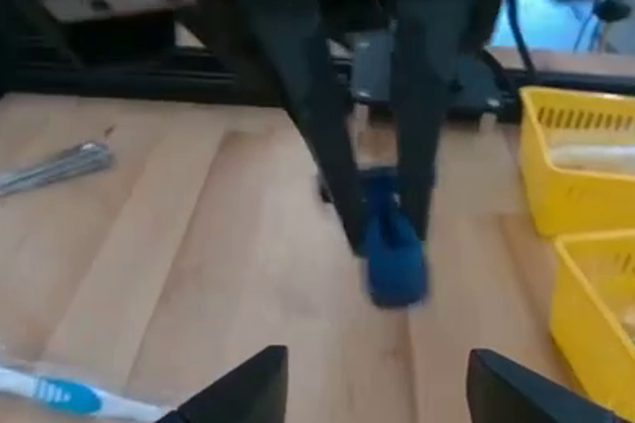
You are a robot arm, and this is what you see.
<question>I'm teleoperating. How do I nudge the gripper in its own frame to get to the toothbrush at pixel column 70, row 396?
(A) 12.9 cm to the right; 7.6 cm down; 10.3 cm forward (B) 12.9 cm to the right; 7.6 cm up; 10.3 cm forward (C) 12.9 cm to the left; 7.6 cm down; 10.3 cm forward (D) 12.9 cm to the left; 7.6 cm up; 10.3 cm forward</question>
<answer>(C) 12.9 cm to the left; 7.6 cm down; 10.3 cm forward</answer>
